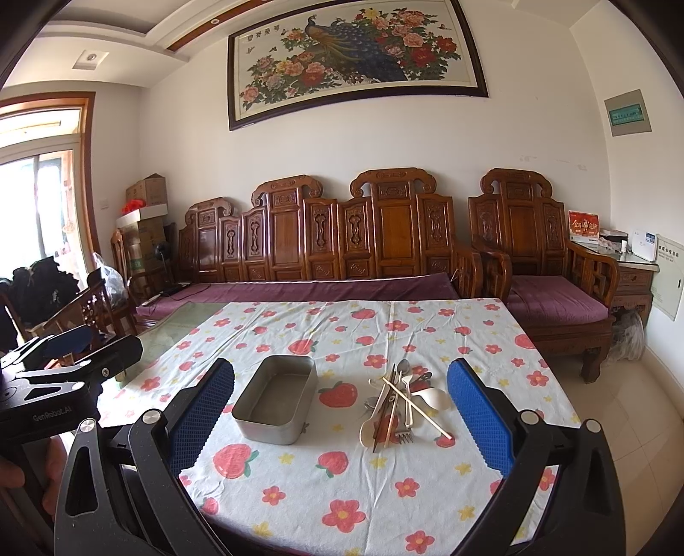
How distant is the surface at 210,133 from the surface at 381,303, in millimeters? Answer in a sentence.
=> Going straight from the surface at 381,303 to the surface at 210,133 covers 1901 mm.
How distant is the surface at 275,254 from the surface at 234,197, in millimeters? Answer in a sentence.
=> Going straight from the surface at 234,197 to the surface at 275,254 covers 577 mm.
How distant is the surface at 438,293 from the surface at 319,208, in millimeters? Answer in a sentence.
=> Going straight from the surface at 319,208 to the surface at 438,293 covers 889 mm.
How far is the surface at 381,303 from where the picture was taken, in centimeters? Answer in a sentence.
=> Seen from the camera, the surface at 381,303 lies at a depth of 92.3 cm.
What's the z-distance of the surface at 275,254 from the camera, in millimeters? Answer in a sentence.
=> The surface at 275,254 has a depth from the camera of 1718 mm.
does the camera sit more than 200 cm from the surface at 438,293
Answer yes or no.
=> no
